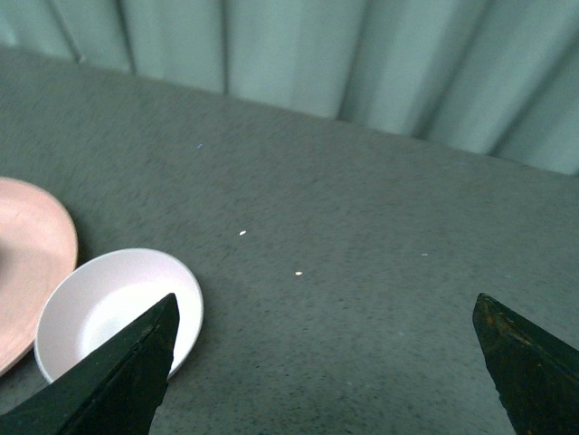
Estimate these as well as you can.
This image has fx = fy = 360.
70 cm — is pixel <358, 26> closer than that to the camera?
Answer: Yes.
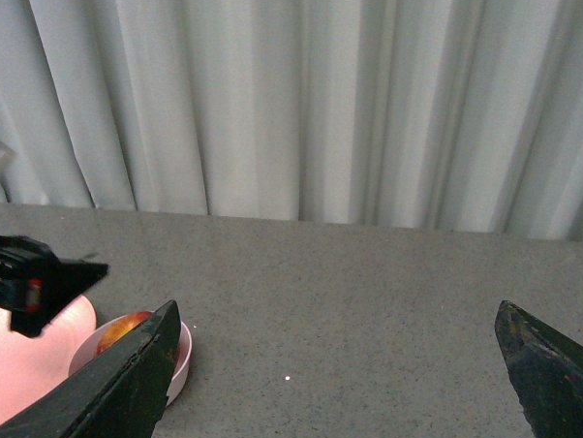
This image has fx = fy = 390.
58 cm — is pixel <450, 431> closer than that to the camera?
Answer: Yes.
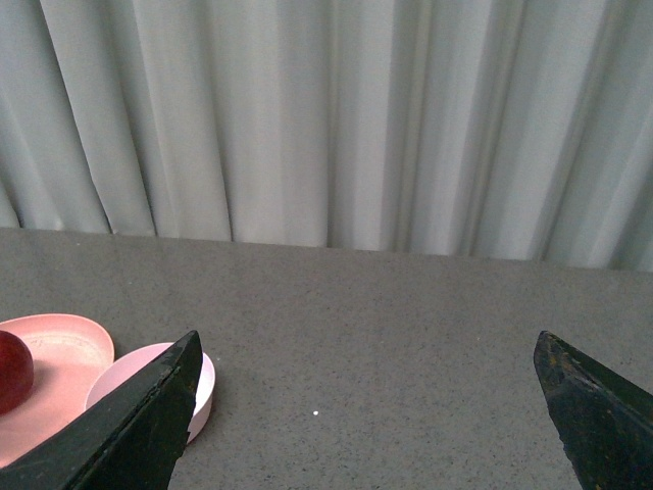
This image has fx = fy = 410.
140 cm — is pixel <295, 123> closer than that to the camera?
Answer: Yes.
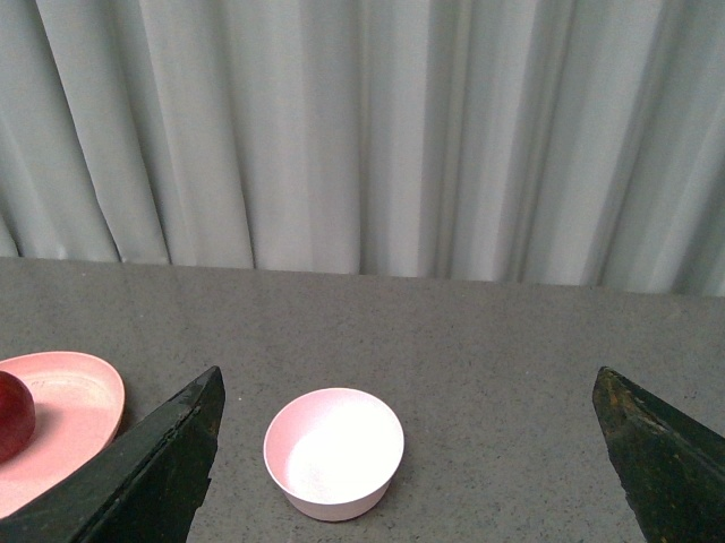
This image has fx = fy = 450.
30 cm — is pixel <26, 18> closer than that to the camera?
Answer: No.
